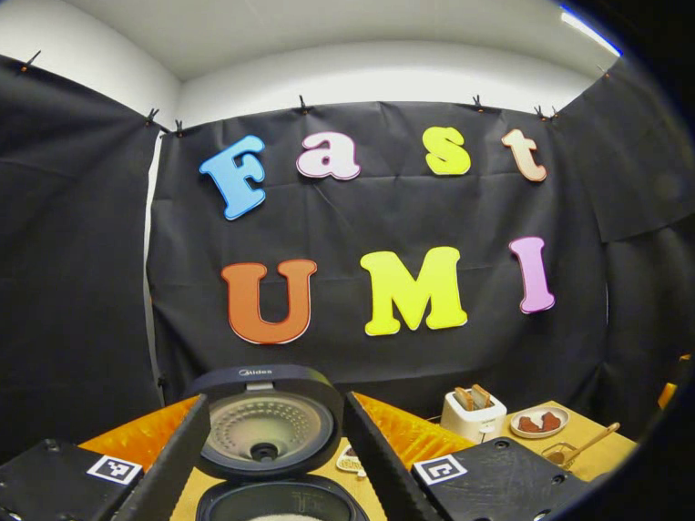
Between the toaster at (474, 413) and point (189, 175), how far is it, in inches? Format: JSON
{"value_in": 49.1}

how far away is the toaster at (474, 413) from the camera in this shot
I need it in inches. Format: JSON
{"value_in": 21.4}

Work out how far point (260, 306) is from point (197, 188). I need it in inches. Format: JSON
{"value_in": 21.7}

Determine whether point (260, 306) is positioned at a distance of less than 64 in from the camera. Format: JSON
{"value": true}

